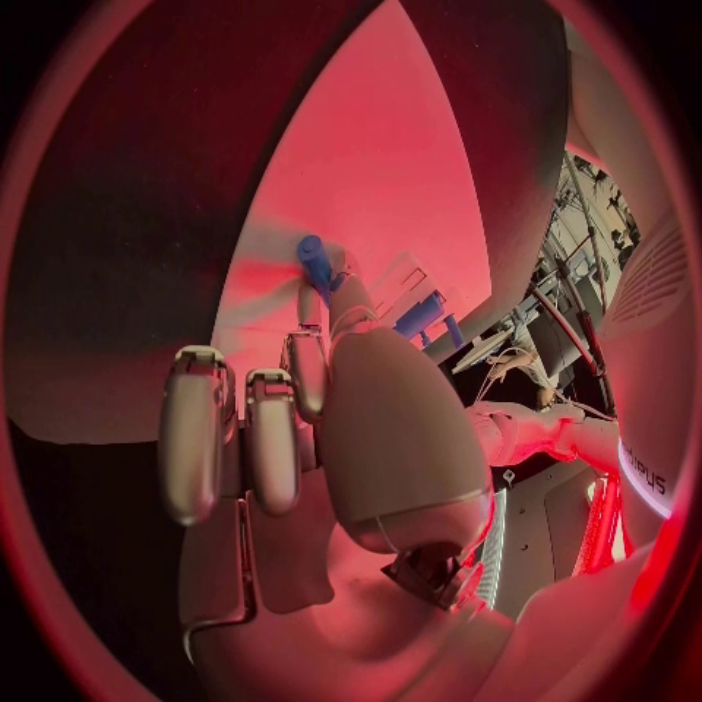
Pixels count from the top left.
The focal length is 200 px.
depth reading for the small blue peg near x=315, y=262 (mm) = 102
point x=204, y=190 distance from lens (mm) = 61
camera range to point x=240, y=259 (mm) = 94
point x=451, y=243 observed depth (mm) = 152
